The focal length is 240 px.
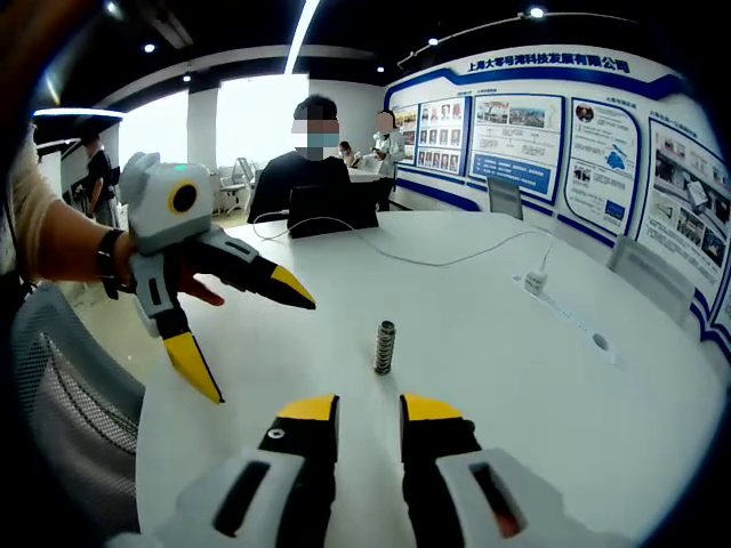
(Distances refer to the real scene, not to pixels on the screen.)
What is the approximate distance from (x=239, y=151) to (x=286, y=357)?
14.896 ft

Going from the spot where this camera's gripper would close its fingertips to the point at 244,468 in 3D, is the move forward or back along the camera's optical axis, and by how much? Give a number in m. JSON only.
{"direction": "back", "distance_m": 0.075}

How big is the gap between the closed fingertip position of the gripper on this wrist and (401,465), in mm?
77

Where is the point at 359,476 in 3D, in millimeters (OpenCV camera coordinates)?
(-8, 138, 130)

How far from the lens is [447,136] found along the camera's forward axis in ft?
8.61

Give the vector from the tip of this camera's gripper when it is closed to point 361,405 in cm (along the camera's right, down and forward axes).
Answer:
(-1.1, 4.4, 6.1)

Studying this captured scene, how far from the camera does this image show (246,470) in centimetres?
4.9

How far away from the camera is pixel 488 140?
6.751 feet

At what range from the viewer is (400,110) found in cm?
340.0

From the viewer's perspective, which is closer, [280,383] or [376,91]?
[280,383]

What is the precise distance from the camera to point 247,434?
0.15 metres

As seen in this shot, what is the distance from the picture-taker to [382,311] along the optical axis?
30.5cm

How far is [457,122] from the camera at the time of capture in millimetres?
2378

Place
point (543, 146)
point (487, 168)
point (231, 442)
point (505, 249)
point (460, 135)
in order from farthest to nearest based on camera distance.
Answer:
point (460, 135) > point (487, 168) > point (543, 146) > point (505, 249) > point (231, 442)

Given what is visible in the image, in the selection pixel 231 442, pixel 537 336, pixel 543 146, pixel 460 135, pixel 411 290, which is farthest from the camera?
pixel 460 135

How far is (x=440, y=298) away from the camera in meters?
0.34

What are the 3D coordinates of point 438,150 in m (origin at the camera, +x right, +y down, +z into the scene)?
(0.938, -1.827, 2.869)

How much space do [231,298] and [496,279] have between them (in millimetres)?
443

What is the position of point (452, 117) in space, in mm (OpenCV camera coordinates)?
(1055, -2109, 2404)

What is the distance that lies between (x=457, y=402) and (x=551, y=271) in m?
0.46

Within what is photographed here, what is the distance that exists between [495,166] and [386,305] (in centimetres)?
253.3

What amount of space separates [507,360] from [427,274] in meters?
0.20

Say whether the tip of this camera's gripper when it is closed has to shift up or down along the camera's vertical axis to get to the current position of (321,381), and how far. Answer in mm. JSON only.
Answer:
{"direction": "down", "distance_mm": 30}

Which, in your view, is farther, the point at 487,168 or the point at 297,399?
the point at 487,168

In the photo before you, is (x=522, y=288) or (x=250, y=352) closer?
(x=250, y=352)

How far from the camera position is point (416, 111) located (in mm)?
3027

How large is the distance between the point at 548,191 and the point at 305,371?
2.32 metres
